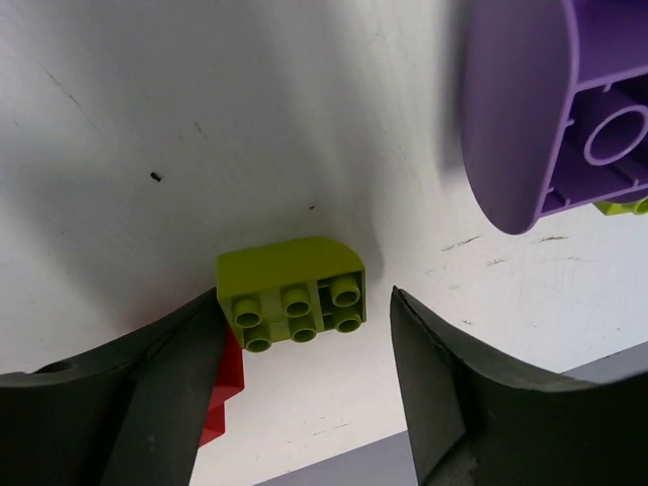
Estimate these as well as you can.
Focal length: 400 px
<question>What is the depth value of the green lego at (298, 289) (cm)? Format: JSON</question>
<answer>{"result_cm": 12.3}</answer>
